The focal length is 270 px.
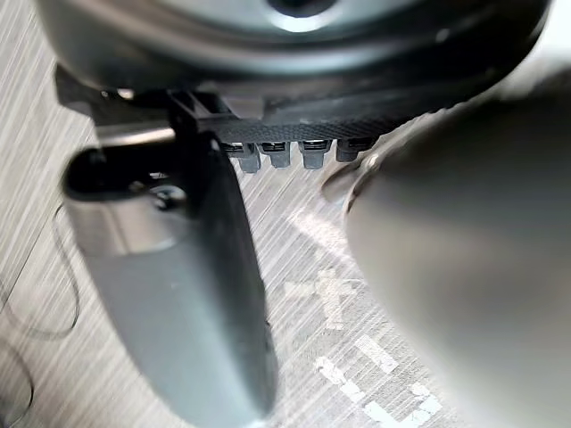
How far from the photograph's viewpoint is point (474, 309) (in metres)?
0.075

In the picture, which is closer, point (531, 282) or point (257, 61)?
point (257, 61)

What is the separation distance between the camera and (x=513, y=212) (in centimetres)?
6.7

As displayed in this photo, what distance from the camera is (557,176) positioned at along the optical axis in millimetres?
64

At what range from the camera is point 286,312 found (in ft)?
2.144

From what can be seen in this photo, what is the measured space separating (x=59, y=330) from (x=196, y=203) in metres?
1.047

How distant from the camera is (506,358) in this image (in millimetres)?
70

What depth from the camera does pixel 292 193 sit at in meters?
0.597

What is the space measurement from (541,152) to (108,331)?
954 mm

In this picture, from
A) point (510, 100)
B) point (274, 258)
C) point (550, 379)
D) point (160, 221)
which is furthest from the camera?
point (274, 258)

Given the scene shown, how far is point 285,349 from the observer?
2.204 ft

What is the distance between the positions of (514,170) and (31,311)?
1.130 metres

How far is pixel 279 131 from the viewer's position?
0.243 feet

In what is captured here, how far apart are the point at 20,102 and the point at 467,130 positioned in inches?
38.69

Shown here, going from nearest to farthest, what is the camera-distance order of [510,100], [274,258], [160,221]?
[160,221] < [510,100] < [274,258]

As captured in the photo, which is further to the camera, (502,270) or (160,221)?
(502,270)

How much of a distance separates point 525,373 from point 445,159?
0.060m

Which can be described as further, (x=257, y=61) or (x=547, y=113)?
(x=547, y=113)

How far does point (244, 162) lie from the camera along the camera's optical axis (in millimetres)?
118

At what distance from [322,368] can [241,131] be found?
0.716 metres

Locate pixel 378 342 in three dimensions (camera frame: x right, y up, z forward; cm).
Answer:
(20.3, -29.2, 62.8)

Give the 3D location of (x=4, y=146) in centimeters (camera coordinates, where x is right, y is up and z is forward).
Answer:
(-76.7, 19.0, 70.0)

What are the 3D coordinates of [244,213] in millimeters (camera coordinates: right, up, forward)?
(-11, 1, 64)
